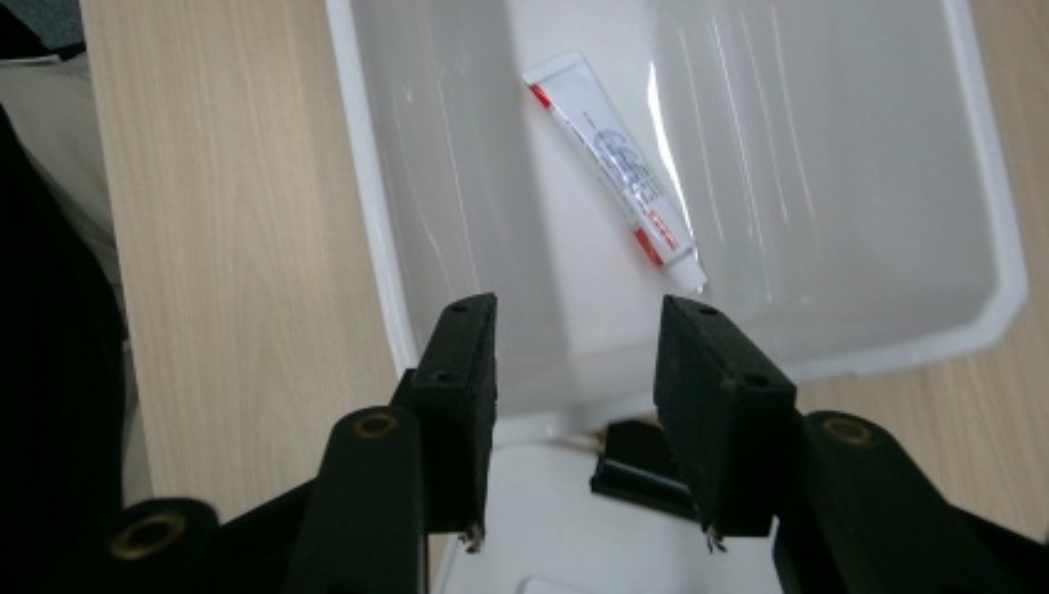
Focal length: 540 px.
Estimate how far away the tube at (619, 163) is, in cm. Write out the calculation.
Physical size ≈ 14.2 cm
Opposite edges: (548, 62), (703, 282)
Size in the image = sqrt((703 - 548)^2 + (282 - 62)^2) = 269 px
Distance from the camera = focal length * physical size / size in the image = 540 * 14.2 / 269 = 28.5 cm
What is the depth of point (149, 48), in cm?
28.7
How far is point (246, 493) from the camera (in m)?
0.276
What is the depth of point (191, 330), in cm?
28.0
